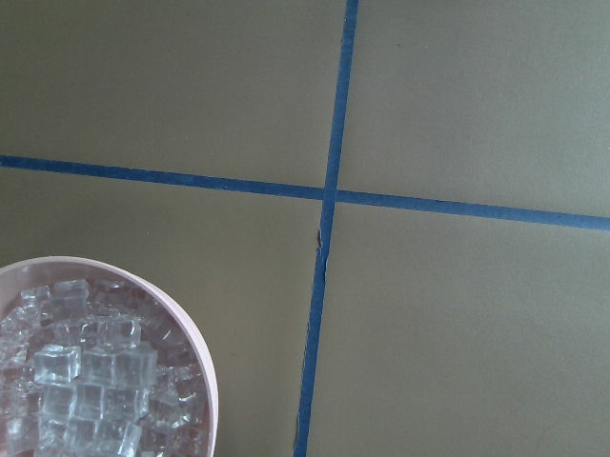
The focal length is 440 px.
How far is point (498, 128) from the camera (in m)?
0.365
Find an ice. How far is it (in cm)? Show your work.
Position in the image: (55, 362)
Edges: (34, 364), (80, 364)
Span in the image = 80 − 34 = 46 px
Real span ≈ 3.3 cm
Distance from the camera = focal length × real span / span in the image = 440 × 3.3 / 46 = 31.6 cm
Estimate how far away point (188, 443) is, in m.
0.310
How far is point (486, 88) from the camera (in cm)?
36.7
